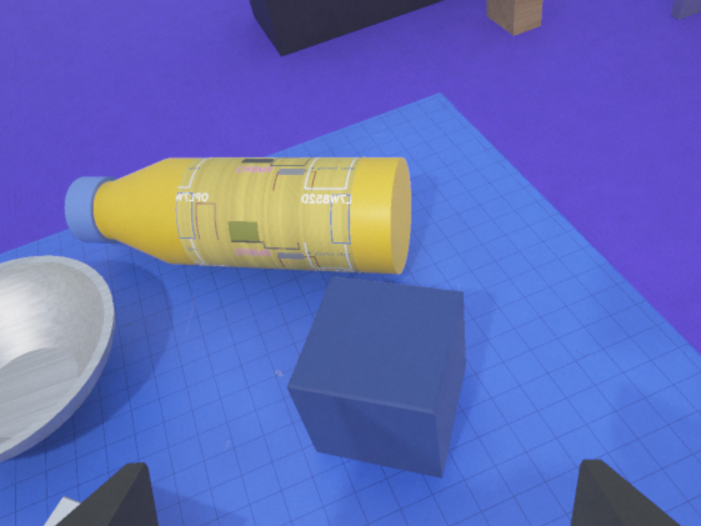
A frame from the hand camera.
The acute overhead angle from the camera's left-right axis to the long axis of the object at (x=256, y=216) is 12 degrees.
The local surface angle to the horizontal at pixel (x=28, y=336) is 39 degrees.
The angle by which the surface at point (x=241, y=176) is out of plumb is 82 degrees.
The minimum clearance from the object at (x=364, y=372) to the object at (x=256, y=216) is 2.7 cm.
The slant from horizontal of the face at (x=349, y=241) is 73 degrees.
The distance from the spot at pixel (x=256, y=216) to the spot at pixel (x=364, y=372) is 8.9 cm.
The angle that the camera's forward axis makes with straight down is 44 degrees.
